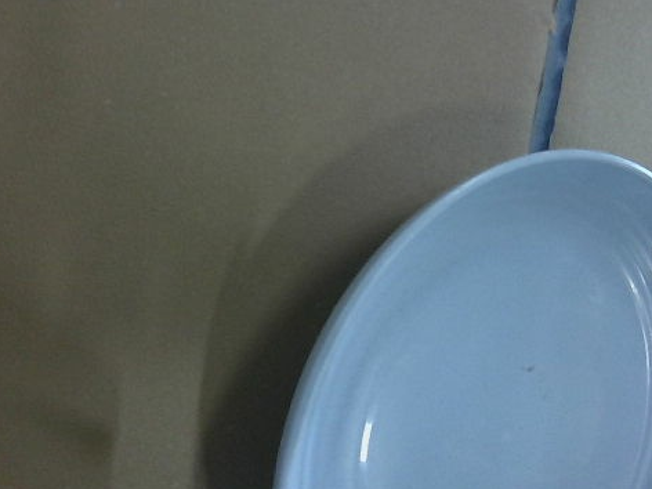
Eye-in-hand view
### camera to the plate @ (532, 372) distance pls
Give it in inches. Roughly is fine.
Maybe 9 inches.

### Please determine how far apart point (212, 210) and the plate @ (532, 372) are. Give it in inches. Roughly is fine.
Around 5 inches.

### Check whether the distance from the camera to point (531, 189) is below 5.8 inches. Reply YES or NO.
NO

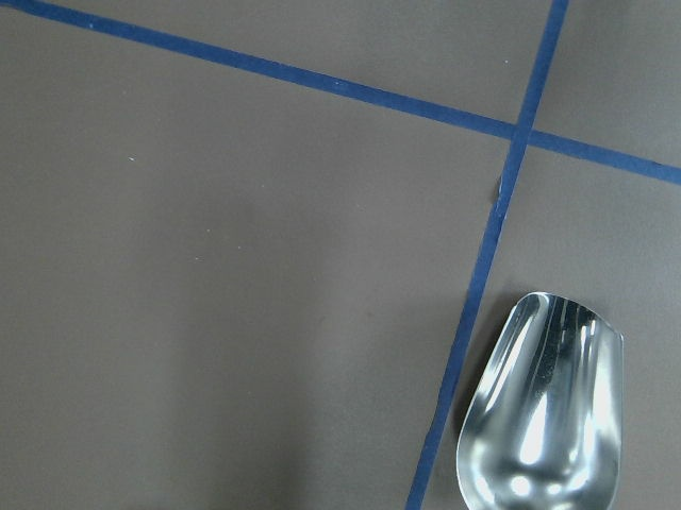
### camera to the metal scoop @ (545, 408) distance pls
Give it in inches. Roughly is fine.
Maybe 12 inches.

### Please determine how far apart point (579, 131) and point (510, 235) are. Give it in inches. Roughly is fine.
Around 3 inches.

### Check whether the distance from the camera to point (331, 344) is below 7 inches. Reply YES or NO.
NO

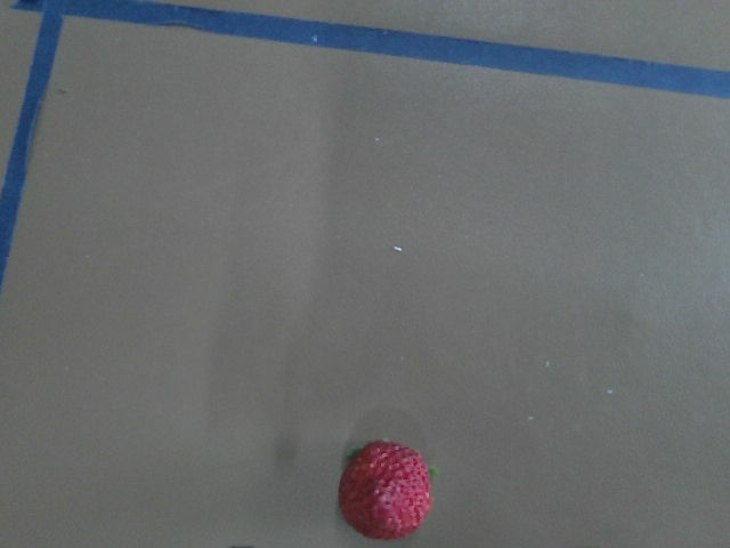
### camera to point (530, 405) distance pls
Give it in inches. Roughly is fine.
Maybe 7 inches.

### Please determine how far apart the small red strawberry @ (387, 490) and point (707, 85) are. Give it in inches. Roughly is fine.
Around 7 inches.

### Check whether the distance from the camera to the small red strawberry @ (387, 490) is below 10 inches. Reply YES or NO.
YES

